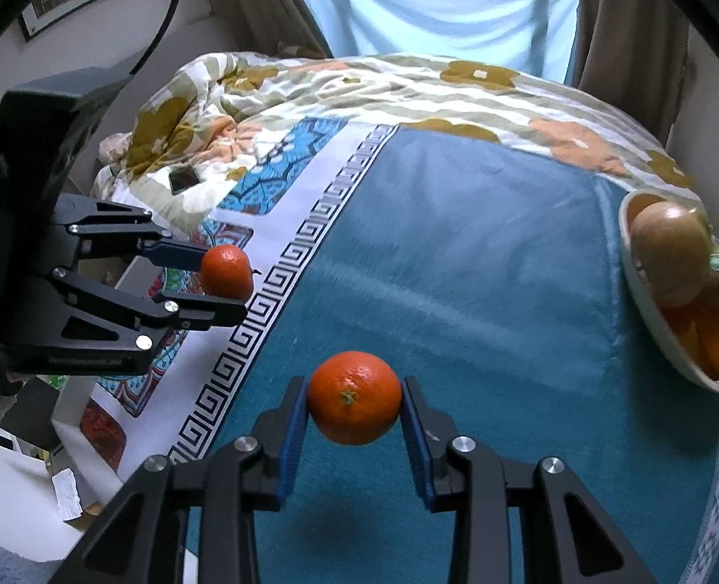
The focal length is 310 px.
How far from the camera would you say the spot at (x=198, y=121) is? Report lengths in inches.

28.9

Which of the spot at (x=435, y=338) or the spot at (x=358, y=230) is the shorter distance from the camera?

spot at (x=435, y=338)

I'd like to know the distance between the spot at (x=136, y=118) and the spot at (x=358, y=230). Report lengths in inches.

39.0

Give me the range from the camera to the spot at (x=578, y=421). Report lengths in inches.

5.3

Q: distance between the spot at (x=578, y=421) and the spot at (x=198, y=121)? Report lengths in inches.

41.3

